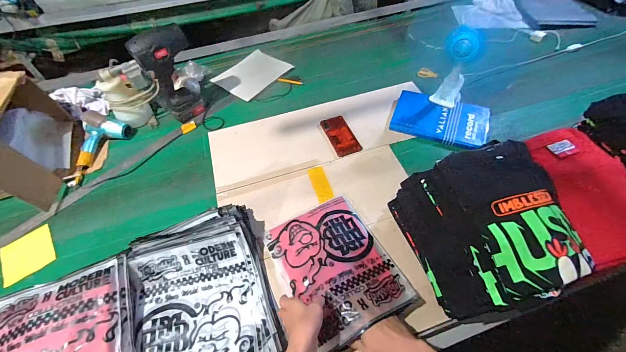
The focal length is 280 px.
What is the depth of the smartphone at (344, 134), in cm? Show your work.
Edge pixels: (330, 117), (351, 154)
Real size parallel to the image plane ≈ 13.2 cm
Size in the image = sqrt((351 - 330)^2 + (154 - 117)^2) = 43 px
Distance from the camera = focal length * real size / size in the image = 280 * 13.2 / 43 = 86.0 cm
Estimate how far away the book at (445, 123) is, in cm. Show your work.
Edge pixels: (394, 110), (489, 130)
Real size parallel to the image plane ≈ 30.9 cm
Size in the image = sqrt((489 - 394)^2 + (130 - 110)^2) = 97 px
Distance from the camera = focal length * real size / size in the image = 280 * 30.9 / 97 = 89.2 cm
